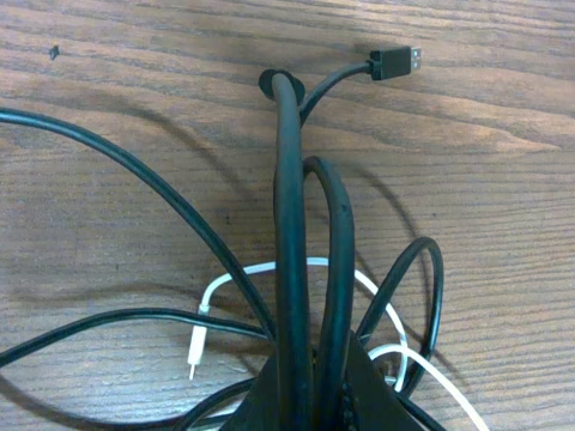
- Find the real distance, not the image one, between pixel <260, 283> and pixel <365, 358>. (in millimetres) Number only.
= 112
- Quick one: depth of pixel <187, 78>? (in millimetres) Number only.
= 199
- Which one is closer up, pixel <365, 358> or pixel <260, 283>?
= pixel <365, 358>
